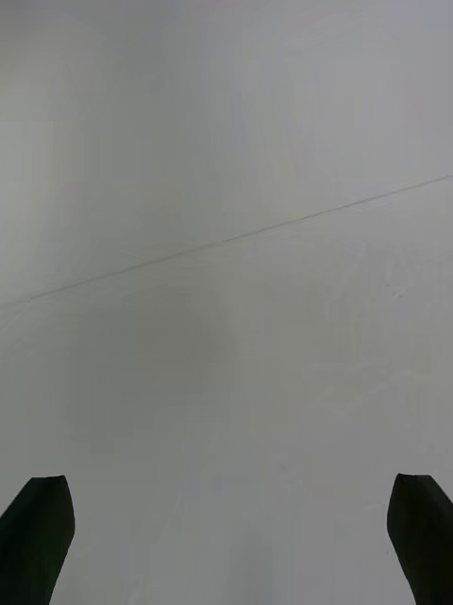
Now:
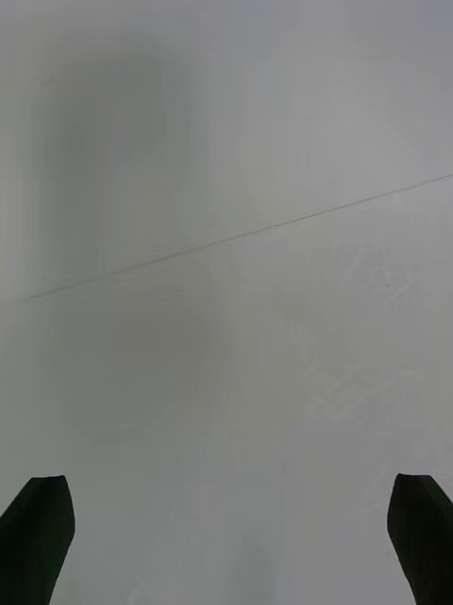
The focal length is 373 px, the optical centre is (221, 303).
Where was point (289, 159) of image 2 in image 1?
[291, 159]
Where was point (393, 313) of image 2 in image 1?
[395, 313]
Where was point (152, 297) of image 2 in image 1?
[154, 296]
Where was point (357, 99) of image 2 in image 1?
[359, 100]
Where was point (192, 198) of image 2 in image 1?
[195, 198]
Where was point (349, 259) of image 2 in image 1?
[351, 259]
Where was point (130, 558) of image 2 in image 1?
[130, 557]
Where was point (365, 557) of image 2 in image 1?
[367, 558]
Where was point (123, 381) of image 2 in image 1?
[124, 380]
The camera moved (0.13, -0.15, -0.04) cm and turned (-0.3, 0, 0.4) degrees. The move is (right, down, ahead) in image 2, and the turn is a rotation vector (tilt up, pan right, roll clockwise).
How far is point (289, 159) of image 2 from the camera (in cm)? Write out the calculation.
In image 1: (291, 159)
Lens distortion: small
Without the rotation = (291, 159) rotated by (0.3, 0, -0.4) degrees = (290, 156)
Shift in y = 156 - 159 = -3 px, too small to triangulate
Estimated depth ≈ 26.9 cm
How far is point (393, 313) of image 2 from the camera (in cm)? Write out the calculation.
In image 1: (395, 313)
Lens distortion: small
Without the rotation = (395, 313) rotated by (0.3, 0, -0.4) degrees = (395, 310)
Shift in y = 310 - 313 = -3 px, too small to triangulate
Estimated depth ≈ 22.7 cm
